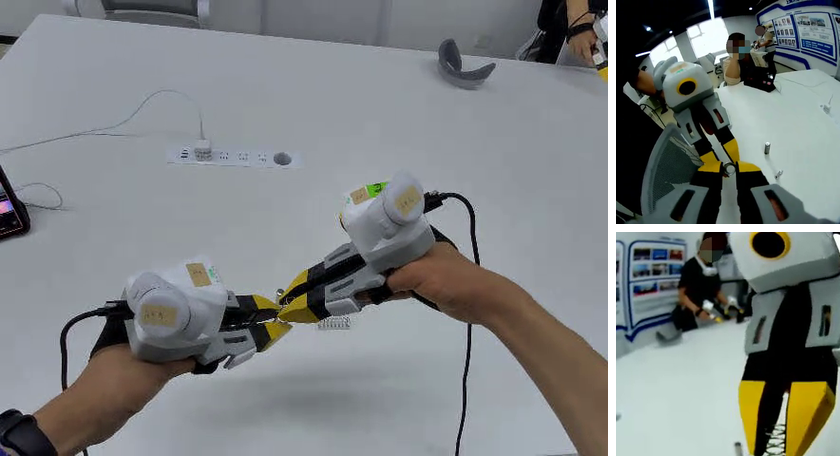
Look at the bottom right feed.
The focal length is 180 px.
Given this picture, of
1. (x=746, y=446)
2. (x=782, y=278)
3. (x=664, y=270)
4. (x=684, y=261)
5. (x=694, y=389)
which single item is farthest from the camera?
(x=684, y=261)

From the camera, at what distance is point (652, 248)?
206.6 cm

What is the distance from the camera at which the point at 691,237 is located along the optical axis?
253.3cm

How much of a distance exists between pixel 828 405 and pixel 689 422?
1.214ft

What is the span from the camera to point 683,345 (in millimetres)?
1029

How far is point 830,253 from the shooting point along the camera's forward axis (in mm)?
99

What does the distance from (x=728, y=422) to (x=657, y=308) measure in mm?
2334

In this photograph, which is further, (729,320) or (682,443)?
(729,320)

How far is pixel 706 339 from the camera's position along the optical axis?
1.10 m

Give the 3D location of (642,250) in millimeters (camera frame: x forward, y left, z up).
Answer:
(1965, 1138, 1208)

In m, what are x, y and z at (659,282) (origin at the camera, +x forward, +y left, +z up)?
(2.320, 0.962, 0.848)

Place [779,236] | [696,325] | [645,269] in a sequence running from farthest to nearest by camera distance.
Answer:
[645,269] > [696,325] > [779,236]

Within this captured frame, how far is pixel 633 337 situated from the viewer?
2153 millimetres

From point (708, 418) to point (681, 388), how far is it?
183 mm

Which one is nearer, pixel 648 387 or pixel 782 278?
pixel 782 278

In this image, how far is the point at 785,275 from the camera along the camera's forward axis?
0.415 feet

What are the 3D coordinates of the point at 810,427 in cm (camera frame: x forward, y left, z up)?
(7.8, -4.0, -4.1)

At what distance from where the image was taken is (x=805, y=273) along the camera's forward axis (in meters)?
0.12

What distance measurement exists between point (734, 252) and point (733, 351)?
72.3 centimetres

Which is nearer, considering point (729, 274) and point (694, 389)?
point (694, 389)

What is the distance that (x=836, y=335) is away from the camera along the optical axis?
0.298 feet

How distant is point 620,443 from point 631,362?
0.60 m

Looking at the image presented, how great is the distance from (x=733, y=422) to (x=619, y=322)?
2.11 metres
